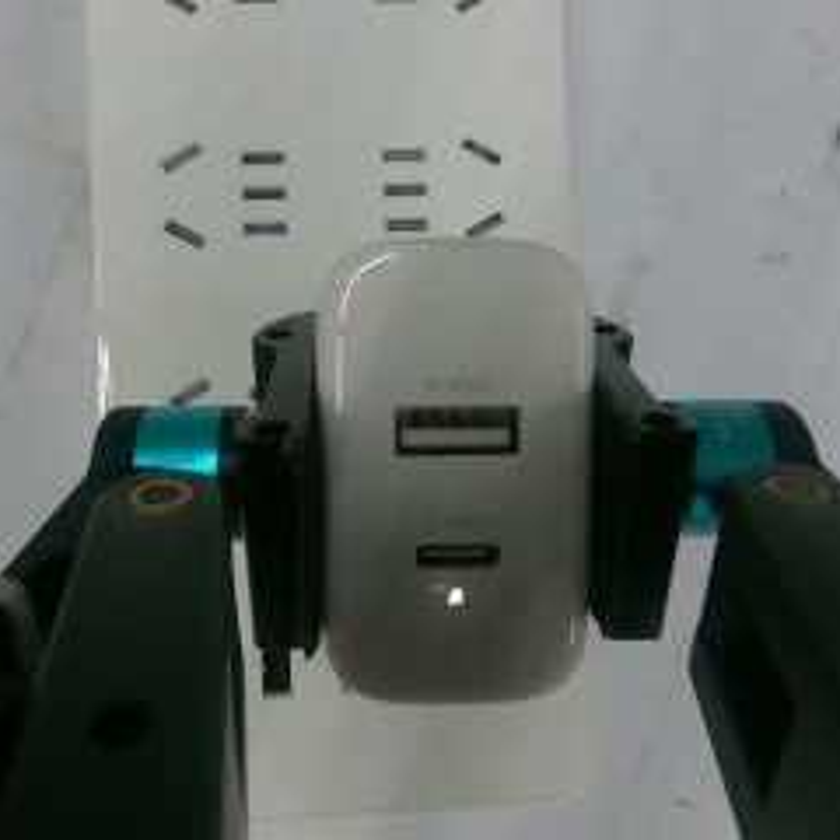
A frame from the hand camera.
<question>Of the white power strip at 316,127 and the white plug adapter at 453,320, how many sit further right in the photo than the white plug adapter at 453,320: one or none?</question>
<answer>none</answer>
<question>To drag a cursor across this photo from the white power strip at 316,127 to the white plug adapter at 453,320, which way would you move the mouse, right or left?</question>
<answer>right</answer>
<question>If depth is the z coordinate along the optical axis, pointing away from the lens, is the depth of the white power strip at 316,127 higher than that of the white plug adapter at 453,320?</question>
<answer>yes</answer>
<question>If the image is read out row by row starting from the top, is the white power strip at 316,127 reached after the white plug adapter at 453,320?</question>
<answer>no</answer>
